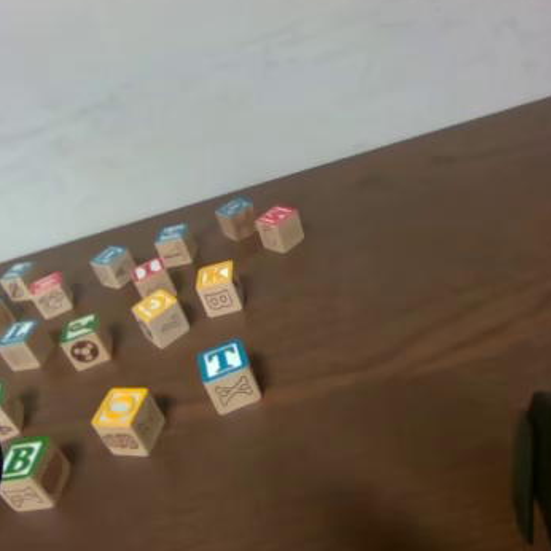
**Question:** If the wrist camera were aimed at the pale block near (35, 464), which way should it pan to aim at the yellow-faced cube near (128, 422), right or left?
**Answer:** right

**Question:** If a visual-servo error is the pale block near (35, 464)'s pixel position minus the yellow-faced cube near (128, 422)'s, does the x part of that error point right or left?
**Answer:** left

